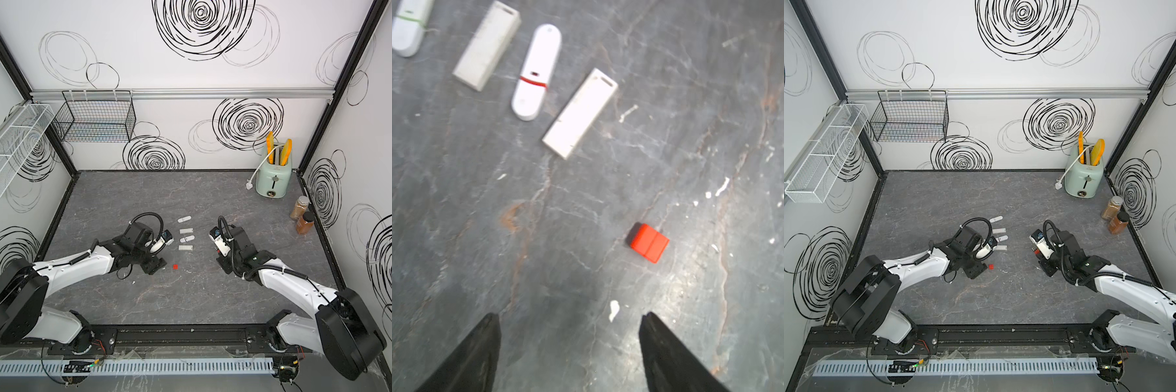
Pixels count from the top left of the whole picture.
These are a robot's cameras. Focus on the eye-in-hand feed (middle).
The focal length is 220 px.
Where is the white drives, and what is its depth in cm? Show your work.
Pixel: (579, 114)
Endpoints: (552, 150), (607, 76)
Span in the image = √((607 - 552)² + (150 - 76)²) = 92 px
True span ≈ 5.7 cm
Distance = focal length × true span / span in the image = 220 × 5.7 / 92 = 13.6 cm
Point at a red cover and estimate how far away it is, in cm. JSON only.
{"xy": [650, 243], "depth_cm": 12.9}
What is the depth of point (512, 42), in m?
0.153
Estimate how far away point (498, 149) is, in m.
0.146
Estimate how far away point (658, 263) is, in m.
0.135
